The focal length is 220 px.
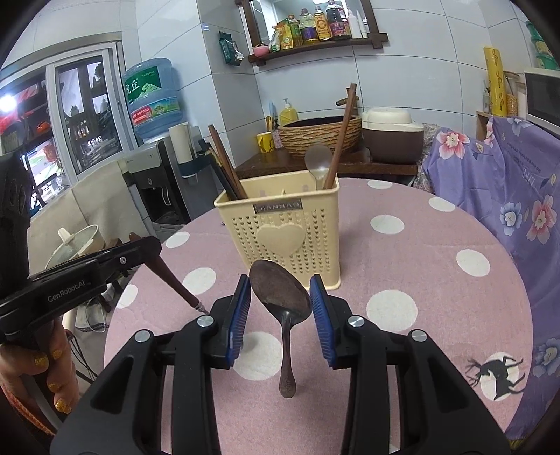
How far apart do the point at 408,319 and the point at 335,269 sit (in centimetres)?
12.2

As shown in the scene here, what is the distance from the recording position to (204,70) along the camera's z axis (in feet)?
2.453

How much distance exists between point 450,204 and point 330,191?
1.316 feet

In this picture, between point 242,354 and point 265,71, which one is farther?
point 265,71

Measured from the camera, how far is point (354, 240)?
0.373 m

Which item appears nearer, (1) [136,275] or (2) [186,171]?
(1) [136,275]

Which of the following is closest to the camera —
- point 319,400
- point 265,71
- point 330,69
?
point 319,400

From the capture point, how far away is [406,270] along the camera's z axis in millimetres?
284

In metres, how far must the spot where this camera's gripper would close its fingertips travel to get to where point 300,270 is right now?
0.155

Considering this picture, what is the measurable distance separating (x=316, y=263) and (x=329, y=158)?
0.132 meters

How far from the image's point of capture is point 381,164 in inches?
26.67

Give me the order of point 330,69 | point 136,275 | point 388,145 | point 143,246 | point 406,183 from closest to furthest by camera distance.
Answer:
point 143,246 → point 136,275 → point 388,145 → point 406,183 → point 330,69

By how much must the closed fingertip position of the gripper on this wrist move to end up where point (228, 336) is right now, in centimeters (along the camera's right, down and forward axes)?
(-2.1, 0.4, -5.8)

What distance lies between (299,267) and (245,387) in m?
0.168

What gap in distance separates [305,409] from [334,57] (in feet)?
4.264

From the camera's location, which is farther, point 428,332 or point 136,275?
point 136,275

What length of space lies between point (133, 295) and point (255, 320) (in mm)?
279

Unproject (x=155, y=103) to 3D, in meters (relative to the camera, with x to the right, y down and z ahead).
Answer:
(-0.548, -0.539, 0.714)

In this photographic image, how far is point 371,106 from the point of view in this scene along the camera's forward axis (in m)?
0.940

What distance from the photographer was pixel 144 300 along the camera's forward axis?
33.5 centimetres

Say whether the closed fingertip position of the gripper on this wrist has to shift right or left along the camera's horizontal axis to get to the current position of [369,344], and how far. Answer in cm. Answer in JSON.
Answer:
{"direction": "right", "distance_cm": 2.9}

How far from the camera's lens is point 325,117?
98.0 cm

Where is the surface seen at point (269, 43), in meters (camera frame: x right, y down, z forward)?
(-0.060, -0.988, 0.852)

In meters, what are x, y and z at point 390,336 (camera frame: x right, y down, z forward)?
(0.043, 0.043, 0.068)

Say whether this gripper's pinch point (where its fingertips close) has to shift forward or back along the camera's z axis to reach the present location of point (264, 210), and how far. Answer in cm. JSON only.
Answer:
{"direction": "forward", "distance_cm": 10.4}

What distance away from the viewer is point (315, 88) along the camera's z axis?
993 millimetres

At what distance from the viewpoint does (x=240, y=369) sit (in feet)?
0.696
